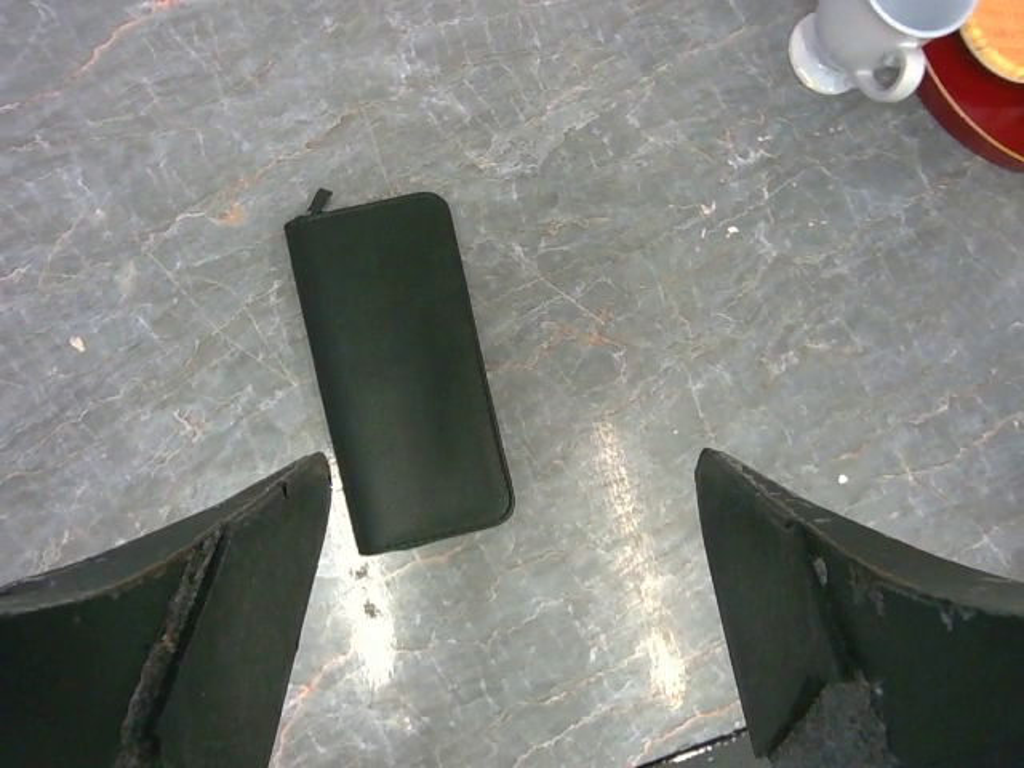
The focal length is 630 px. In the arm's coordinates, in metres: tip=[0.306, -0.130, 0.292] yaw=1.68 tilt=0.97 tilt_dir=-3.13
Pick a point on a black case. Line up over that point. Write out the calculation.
Black case: pixel (375, 264)
Spot straight below the gripper: (465, 449)
Gap right in the image ≈ -0.058 m
Gap up in the image ≈ 0.119 m
Image right, in the arm's axes = (cos(yaw), sin(yaw)) = (cos(1.68), sin(1.68)) = (-0.109, 0.994)
Image up, in the arm's axes = (-sin(yaw), cos(yaw)) = (-0.994, -0.109)
Move = gap right × image right + gap up × image up = -0.058 × (-0.109, 0.994) + 0.119 × (-0.994, -0.109) = (-0.112, -0.071) m
New position = tip + move = (0.306, -0.130) + (-0.112, -0.071) = (0.194, -0.201) m
Length of the move = √((-0.112)² + (-0.071)²) = 0.133 m
Lined up before the move (within 0.02 m)? 0.133 ≥ 0.02, so no
